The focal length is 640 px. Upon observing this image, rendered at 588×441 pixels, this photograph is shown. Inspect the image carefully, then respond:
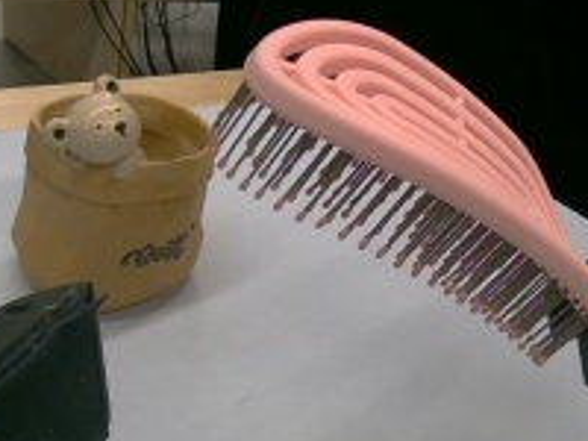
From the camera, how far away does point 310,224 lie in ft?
1.327

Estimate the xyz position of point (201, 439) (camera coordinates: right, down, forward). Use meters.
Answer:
(-0.036, 0.087, 0.251)

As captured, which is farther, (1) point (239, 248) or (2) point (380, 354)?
(1) point (239, 248)

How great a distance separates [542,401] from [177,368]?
184mm

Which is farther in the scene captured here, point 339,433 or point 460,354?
point 460,354

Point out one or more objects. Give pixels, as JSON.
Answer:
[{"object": "brush", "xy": [386, 177]}]

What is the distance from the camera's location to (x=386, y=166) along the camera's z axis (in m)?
0.136

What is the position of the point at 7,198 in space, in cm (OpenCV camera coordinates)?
(-15.2, -1.1, 35.5)

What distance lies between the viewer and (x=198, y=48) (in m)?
2.022

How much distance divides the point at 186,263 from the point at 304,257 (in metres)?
0.082

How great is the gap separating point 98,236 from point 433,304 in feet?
0.622

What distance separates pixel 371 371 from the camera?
30.5 cm

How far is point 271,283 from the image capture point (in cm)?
34.5

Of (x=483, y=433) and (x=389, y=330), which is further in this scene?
(x=389, y=330)

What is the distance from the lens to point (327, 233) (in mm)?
402

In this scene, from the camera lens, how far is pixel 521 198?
170 millimetres

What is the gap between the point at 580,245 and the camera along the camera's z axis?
46.7 centimetres

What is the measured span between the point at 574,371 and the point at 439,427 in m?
0.106
